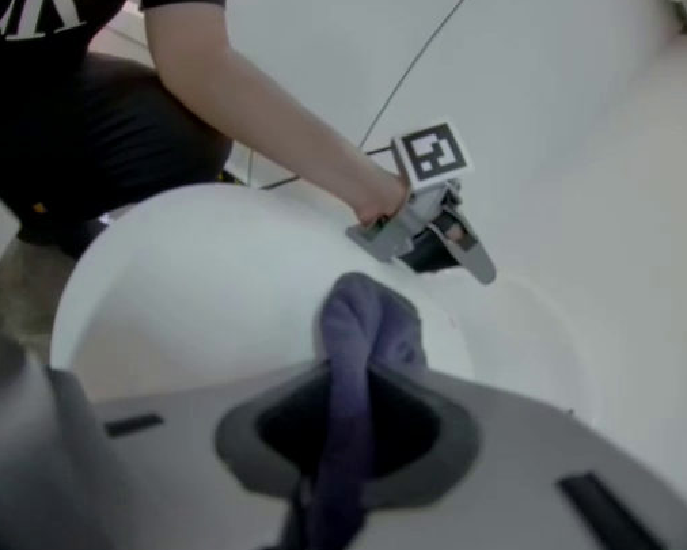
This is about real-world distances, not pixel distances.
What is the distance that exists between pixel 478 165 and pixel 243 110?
2.541 ft

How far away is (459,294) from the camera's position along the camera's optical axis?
1.209 ft

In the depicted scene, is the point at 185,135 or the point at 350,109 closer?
the point at 185,135

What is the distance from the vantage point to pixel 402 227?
209 millimetres

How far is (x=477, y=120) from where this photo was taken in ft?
1.654

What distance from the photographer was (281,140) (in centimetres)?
18.3

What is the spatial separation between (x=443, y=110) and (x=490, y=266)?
2.046 feet

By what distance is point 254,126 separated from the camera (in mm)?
175

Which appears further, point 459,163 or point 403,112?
point 403,112

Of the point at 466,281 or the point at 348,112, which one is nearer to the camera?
the point at 466,281

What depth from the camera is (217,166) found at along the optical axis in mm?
283

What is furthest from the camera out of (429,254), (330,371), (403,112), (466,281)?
(403,112)

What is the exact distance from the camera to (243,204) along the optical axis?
163mm

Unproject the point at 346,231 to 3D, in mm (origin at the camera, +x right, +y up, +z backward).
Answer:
(4, 51, -237)

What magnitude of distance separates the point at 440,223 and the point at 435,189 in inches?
1.51

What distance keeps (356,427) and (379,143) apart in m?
0.734

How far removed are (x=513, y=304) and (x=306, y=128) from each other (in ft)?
1.427

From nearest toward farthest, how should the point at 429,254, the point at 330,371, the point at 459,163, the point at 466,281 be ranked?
the point at 330,371, the point at 459,163, the point at 429,254, the point at 466,281

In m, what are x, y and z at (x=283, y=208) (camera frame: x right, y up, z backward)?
(-0.062, 0.068, -0.199)

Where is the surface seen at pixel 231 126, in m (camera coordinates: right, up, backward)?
(-0.125, 0.161, -0.178)

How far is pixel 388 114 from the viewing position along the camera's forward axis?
1.767 ft

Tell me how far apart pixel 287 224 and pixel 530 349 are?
0.407 meters

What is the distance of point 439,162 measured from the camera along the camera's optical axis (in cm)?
16.7
